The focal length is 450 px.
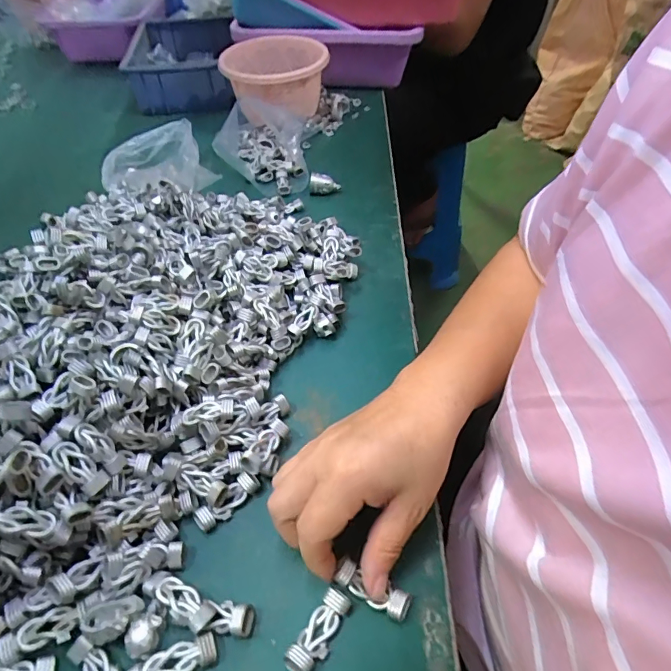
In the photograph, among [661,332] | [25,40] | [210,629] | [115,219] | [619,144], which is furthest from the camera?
[25,40]

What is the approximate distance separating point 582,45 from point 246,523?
2.025 metres

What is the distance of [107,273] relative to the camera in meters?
0.357

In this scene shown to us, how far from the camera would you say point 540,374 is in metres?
0.237

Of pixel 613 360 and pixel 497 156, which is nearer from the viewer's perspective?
pixel 613 360

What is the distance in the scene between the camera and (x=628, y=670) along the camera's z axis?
16.2cm

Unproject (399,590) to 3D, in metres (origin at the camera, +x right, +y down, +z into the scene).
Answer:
(0.037, 0.148, 0.261)

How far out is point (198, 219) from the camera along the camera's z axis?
0.442 metres

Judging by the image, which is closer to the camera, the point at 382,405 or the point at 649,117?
the point at 649,117

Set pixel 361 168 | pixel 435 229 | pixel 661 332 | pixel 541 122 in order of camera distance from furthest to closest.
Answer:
1. pixel 541 122
2. pixel 435 229
3. pixel 361 168
4. pixel 661 332

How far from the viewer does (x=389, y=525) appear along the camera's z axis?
0.255 meters

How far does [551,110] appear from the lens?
70.70 inches

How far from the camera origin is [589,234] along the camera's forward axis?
220 mm

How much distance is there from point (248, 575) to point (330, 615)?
0.183 feet

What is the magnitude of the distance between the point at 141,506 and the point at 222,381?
0.095 meters

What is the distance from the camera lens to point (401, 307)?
42.2cm

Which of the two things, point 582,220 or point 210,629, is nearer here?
point 582,220

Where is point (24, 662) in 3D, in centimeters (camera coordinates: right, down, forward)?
(-16.5, 17.4, 23.9)

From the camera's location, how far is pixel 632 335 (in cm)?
19.7

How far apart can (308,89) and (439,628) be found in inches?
23.44

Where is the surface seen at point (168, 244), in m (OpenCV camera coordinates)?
(-0.148, -0.081, 0.400)

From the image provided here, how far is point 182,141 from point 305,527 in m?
0.461

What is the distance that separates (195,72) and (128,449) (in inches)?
22.39
